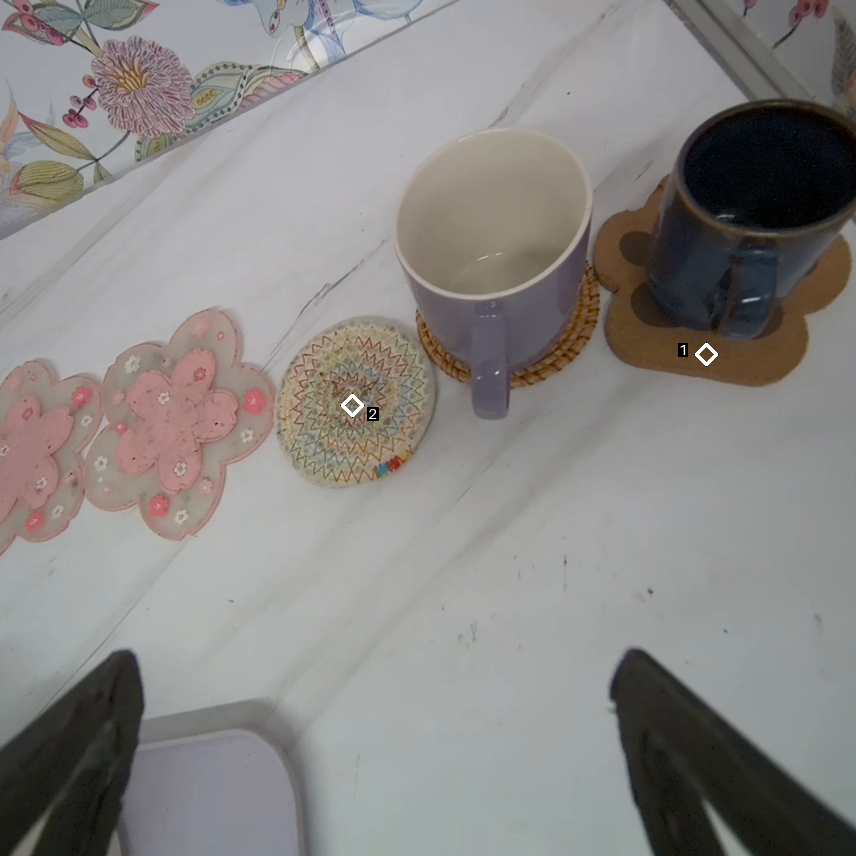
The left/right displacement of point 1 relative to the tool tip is 0.175 meters right.
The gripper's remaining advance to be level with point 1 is 0.167 meters.
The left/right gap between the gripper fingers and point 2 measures 0.009 meters left.
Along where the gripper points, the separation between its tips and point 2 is 0.204 meters.
